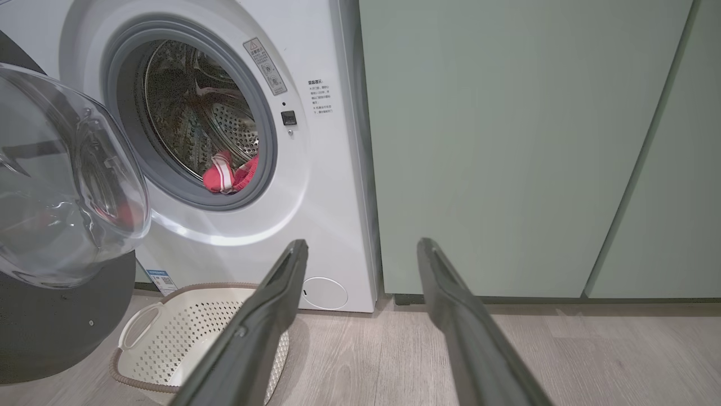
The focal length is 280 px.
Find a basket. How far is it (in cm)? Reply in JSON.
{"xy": [186, 332], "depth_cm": 68.3}
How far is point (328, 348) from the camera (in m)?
0.67
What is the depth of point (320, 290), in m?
0.68
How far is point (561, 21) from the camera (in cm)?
35.1
